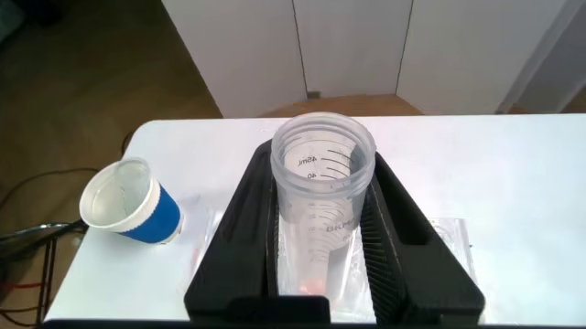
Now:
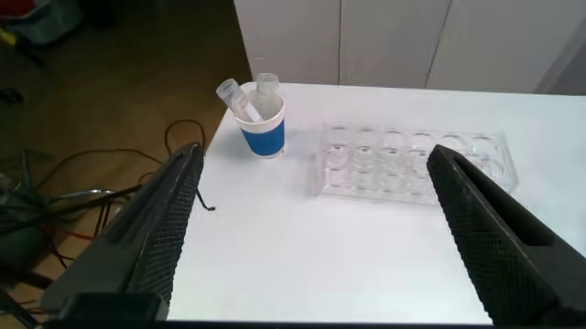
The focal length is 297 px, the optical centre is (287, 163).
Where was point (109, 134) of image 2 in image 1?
[61, 153]
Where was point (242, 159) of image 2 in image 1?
[126, 247]
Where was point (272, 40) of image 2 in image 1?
[216, 36]
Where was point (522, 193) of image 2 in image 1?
[496, 287]
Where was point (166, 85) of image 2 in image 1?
[120, 89]
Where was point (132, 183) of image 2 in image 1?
hidden
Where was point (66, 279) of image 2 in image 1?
on the gripper
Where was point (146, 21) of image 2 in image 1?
[95, 15]
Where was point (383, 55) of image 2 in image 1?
[346, 40]
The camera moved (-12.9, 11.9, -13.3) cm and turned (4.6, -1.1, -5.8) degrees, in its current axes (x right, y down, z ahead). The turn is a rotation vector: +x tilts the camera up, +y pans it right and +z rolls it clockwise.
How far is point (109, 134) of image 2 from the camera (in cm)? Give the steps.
Same point in image 1: (61, 153)
Lens distortion: small
Corrected for the turn = (61, 153) rotated by (-4.6, 1.1, 5.8) degrees = (71, 155)
Shift in x = 71 - 109 = -38 px
Pixels from centre = 71 - 287 = -216 px
Depth = (focal length * move right - pixels from centre * move ahead) / shift = (297 * (-12.9) - (-216) * (-13.3)) / (-38) = (-3831.3 - 2872.8) / (-38) = -6704.1 / (-38) = 176.4 cm
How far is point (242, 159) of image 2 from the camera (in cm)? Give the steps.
Same point in image 1: (126, 247)
Lens distortion: small
Corrected for the turn = (126, 247) rotated by (-4.6, 1.1, 5.8) degrees = (121, 255)
Shift in x = 121 - 242 = -121 px
Pixels from centre = 121 - 287 = -166 px
Depth = (focal length * move right - pixels from centre * move ahead) / shift = (297 * (-12.9) - (-166) * (-13.3)) / (-121) = (-3831.3 - 2207.8) / (-121) = -6039.1 / (-121) = 49.9 cm
